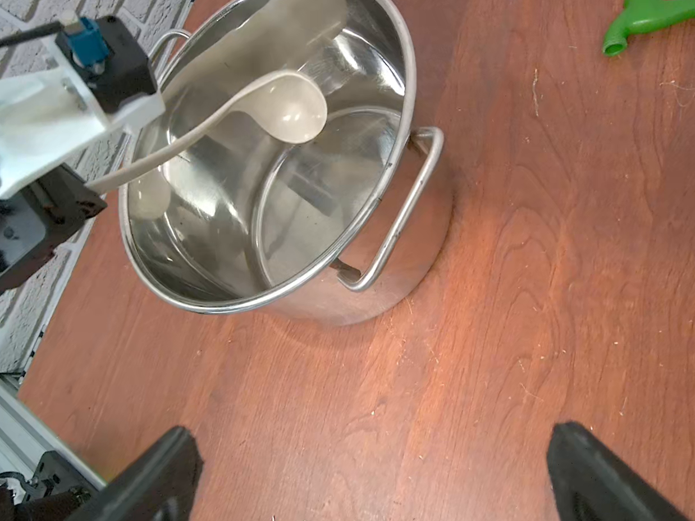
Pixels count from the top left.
- fingertips to the steel pot at (254, 256), forward component along the gripper's axis only? Round it.
- ~0.32 metres
- fingertips to the green tap fitting at (650, 12), forward component along the gripper's axis only? Round it.
- ~0.34 metres
- fingertips to the spoon at (284, 101), forward component along the gripper's axis only? Round it.
- ~0.31 metres
- Left or right: where is the green tap fitting at (650, 12) relative to the jaws?
- right
- Which horizontal and vertical shift centers the end effector on the spoon at (284, 101)? Round it.
- 0.09 metres left, then 0.03 metres up
- Could you tell me how far to the left or right the steel pot at (254, 256) is from the fingers? Round it.
- 0.15 metres left
